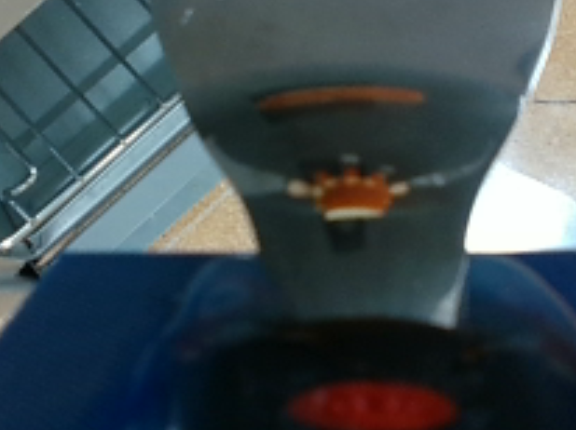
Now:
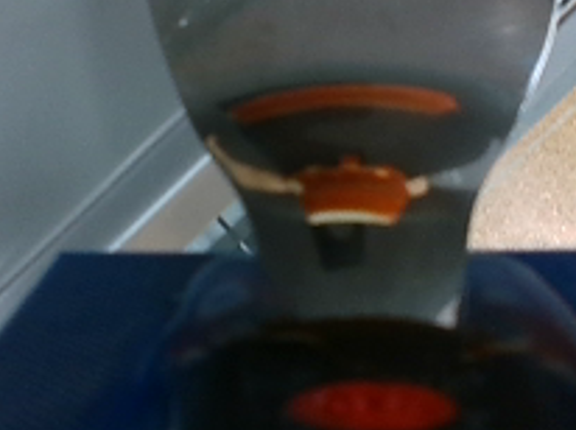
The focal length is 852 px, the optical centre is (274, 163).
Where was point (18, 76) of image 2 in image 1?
out of view
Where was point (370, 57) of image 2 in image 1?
moved
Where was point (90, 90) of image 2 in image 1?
out of view
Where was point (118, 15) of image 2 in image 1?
out of view
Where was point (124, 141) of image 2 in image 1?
out of view
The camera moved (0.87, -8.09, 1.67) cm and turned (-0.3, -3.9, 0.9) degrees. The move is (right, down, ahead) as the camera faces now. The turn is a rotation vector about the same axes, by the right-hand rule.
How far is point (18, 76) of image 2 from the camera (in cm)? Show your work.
Same point in image 1: out of view, so can't triangulate
Depth ≈ 15.8 cm
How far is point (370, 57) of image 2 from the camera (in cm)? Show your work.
Same point in image 1: it moved, so can't triangulate
Depth ≈ 9.0 cm
